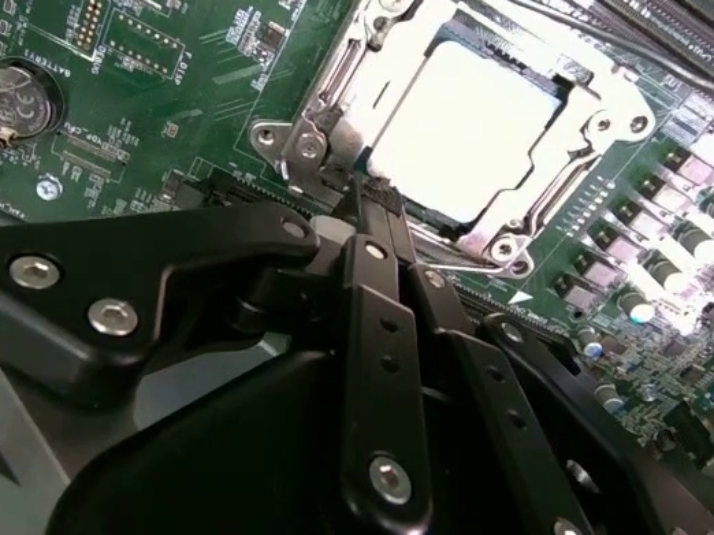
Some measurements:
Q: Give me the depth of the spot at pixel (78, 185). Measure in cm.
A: 16.2 cm
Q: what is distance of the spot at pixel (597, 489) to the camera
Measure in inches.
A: 3.7 in
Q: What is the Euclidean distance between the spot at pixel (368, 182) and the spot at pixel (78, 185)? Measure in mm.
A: 90 mm
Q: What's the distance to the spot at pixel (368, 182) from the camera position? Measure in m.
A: 0.154 m
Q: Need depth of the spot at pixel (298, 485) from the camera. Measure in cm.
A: 6.7 cm
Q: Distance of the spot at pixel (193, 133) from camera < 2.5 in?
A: no
